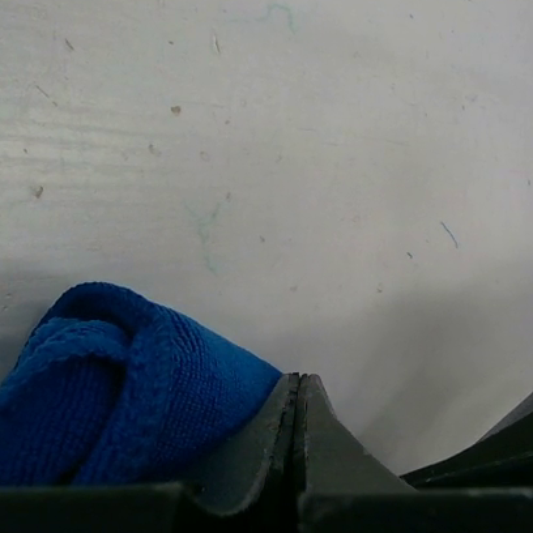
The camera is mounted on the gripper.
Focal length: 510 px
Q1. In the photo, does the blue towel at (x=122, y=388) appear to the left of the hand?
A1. Yes.

